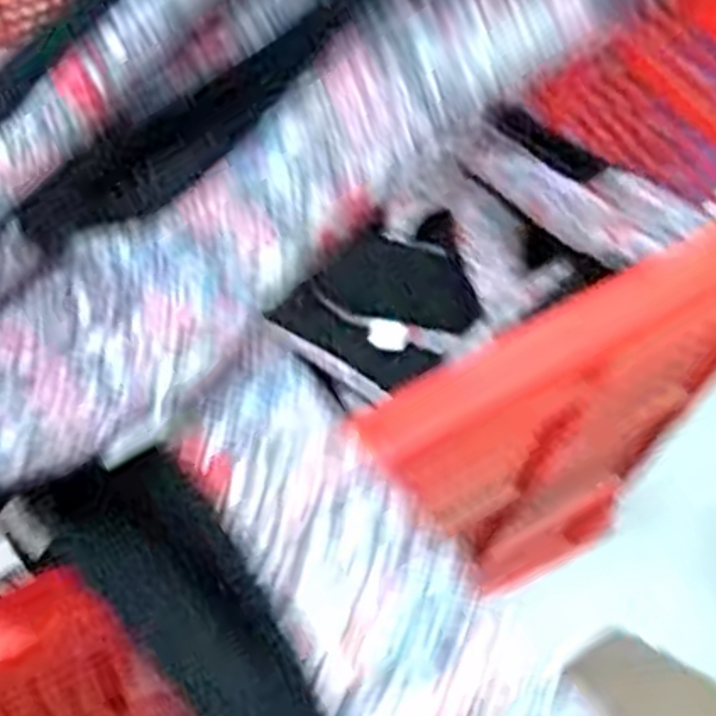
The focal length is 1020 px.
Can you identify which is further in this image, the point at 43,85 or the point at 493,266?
the point at 493,266

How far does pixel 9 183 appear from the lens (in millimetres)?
247

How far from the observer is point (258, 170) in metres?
0.26

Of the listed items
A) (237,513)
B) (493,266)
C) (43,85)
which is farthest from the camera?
(493,266)

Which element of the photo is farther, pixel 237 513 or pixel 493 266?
pixel 493 266

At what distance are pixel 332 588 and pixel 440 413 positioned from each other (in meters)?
0.19

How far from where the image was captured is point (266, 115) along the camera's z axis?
10.22 inches

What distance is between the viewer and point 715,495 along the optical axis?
1036 millimetres

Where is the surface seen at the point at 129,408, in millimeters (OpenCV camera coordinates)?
(-62, 14, 270)

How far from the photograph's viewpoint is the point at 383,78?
25.5cm

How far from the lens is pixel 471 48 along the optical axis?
252mm

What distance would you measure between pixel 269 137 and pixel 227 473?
0.10 m

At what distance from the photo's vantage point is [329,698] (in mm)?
267

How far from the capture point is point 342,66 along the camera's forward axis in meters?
0.26

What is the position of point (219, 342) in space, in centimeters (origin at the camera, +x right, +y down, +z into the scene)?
(-3.7, -0.4, 26.7)

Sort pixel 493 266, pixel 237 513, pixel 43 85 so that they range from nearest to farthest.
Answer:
1. pixel 43 85
2. pixel 237 513
3. pixel 493 266

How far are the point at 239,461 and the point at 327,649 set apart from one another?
0.06 meters

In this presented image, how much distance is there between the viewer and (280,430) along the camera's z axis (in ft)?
0.95

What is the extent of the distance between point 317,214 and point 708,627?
33.57 inches

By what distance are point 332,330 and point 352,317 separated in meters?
0.02

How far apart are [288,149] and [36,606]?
221 mm

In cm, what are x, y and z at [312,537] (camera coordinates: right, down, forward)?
(-1.3, 4.9, 27.9)
